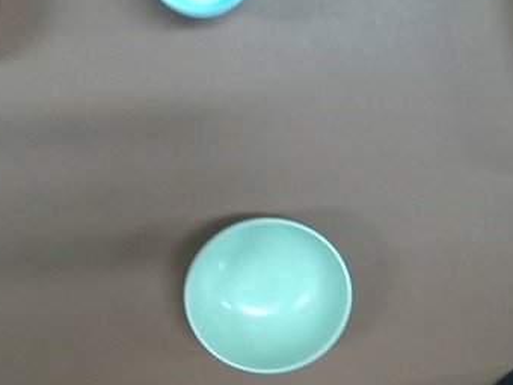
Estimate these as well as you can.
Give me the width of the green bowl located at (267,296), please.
14.0 centimeters
